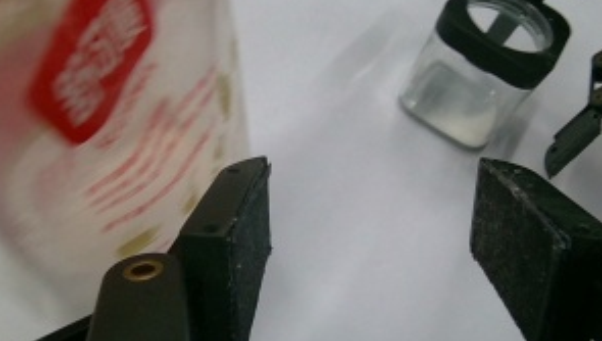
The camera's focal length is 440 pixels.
How far is the spot at (556, 233) from me, looking through this camera, in centimetres?
Answer: 7.0 cm
Could you check which is nearer to the camera, the jar seen at (482, 72) or the spot at (221, 317)?
Answer: the spot at (221, 317)
How much farther than the spot at (376, 295) is the spot at (384, 180) from the camera, in centimetres?
Answer: 4.2 cm
How far does the camera sit from the spot at (382, 166), in centimetres?
Answer: 29.1 cm
What's the camera's distance to the spot at (566, 239), in centimetres?
Answer: 6.8 cm
What's the z-distance of the spot at (339, 131) from the camera, in centimetres?
Answer: 30.0 cm
Estimate the true distance between the jar seen at (482, 72) and the spot at (221, 317). (in centimetres)
Answer: 23.3 cm
